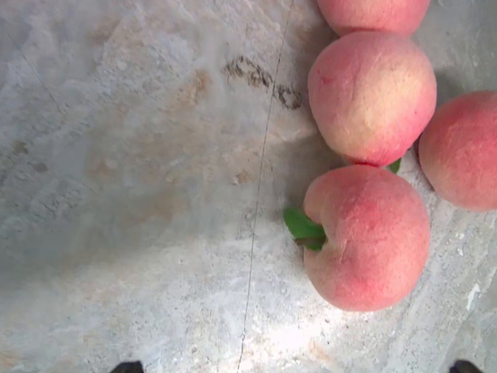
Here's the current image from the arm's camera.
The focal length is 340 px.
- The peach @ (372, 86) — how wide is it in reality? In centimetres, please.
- roughly 7.4 cm
